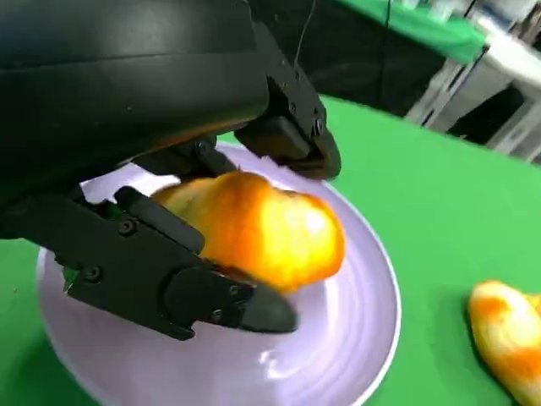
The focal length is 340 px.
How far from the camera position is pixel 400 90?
35.23 inches

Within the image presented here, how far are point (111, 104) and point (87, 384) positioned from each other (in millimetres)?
109

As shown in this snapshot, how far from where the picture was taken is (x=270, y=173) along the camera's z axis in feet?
0.88

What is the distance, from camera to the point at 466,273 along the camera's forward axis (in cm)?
27.9

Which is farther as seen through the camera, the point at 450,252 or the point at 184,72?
the point at 450,252

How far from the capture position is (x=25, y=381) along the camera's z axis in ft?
0.45

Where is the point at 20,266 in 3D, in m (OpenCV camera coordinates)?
(-0.130, 0.032, 0.168)

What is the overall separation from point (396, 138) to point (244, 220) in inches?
14.27

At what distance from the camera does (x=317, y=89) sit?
2.904 ft

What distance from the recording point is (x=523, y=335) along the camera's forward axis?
0.20m

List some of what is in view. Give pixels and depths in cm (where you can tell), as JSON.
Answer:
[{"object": "plate", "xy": [347, 339], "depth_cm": 18.9}, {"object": "bread", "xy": [266, 229]}]

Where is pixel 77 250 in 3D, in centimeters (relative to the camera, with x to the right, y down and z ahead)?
(-4.4, 1.0, 7.4)

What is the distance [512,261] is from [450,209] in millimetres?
73

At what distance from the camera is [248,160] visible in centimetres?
26.4

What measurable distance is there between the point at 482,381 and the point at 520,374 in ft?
0.07

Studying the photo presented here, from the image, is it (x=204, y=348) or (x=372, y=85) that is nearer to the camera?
(x=204, y=348)

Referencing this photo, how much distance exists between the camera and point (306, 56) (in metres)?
0.82

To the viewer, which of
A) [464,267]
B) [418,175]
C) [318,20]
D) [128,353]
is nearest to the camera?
[128,353]
